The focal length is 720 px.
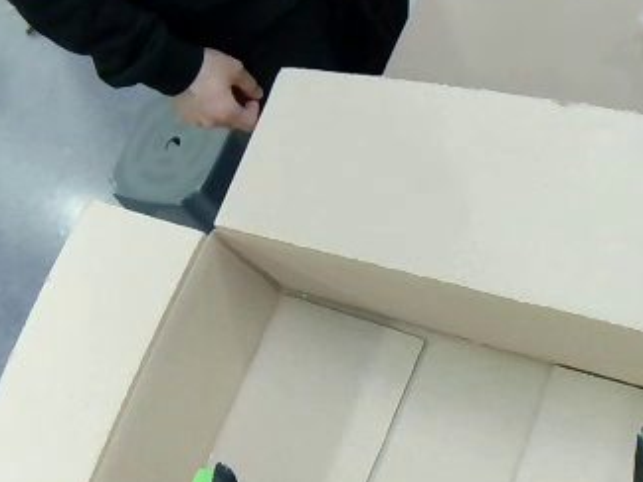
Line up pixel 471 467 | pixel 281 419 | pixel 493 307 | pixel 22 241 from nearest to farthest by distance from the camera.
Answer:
pixel 493 307
pixel 471 467
pixel 281 419
pixel 22 241

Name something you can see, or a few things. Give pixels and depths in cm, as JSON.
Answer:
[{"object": "open cardboard box", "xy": [503, 238], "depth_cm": 37.8}]

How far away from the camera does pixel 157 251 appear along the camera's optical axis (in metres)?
0.478

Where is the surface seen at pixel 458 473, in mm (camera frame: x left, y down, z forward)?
(-86, 150, 438)

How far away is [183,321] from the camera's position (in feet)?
1.536

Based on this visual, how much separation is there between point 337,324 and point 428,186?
0.151 meters

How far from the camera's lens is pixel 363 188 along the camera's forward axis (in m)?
0.427

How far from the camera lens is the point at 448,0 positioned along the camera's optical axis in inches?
24.29

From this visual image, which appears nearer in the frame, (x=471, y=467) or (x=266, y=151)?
(x=471, y=467)

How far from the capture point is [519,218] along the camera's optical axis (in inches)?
14.86

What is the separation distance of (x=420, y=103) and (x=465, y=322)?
139mm

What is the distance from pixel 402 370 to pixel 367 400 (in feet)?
0.106

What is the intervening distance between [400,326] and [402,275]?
0.328 ft

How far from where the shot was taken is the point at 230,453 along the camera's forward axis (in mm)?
509

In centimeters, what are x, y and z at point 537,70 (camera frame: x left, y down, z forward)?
(-17.1, -13.9, 54.6)

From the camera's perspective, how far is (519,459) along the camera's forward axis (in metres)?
0.425

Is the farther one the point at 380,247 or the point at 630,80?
the point at 630,80

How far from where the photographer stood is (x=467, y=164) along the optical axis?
40.2 cm
